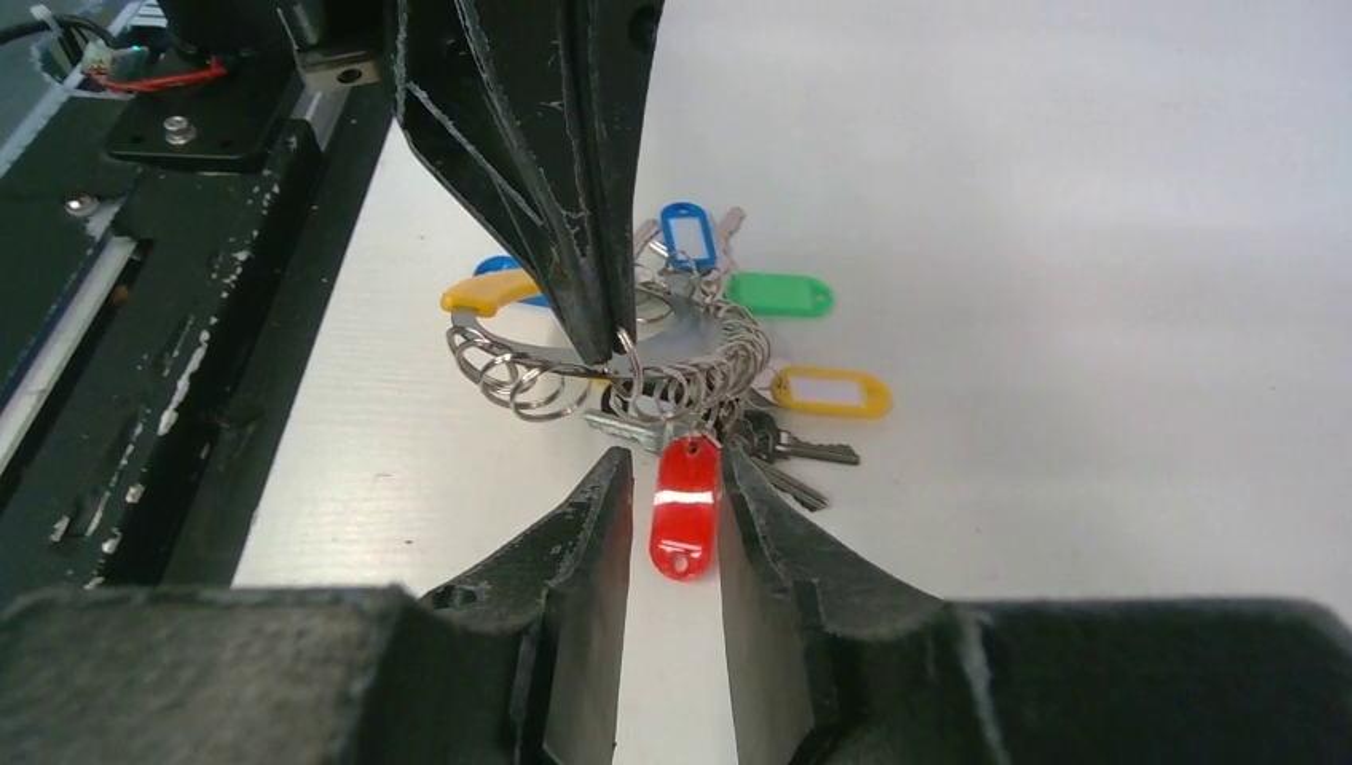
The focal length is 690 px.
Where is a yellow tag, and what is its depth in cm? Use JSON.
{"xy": [818, 391], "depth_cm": 27.9}
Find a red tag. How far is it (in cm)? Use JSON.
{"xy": [687, 469], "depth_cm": 21.0}
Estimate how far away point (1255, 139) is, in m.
0.40
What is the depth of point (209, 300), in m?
0.28
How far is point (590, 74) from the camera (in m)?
0.14
